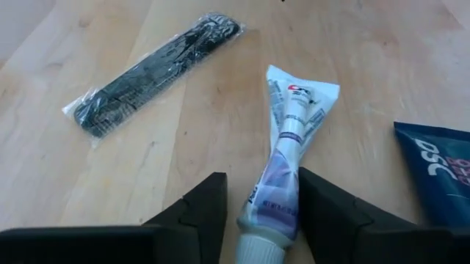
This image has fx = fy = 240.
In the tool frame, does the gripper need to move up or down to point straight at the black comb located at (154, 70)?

Move the gripper up.

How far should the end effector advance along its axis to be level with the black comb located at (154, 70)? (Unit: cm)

Still 6.4cm.

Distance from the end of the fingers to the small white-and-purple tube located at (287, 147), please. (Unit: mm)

It's 21mm.

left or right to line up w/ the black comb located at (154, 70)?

I'm going with left.

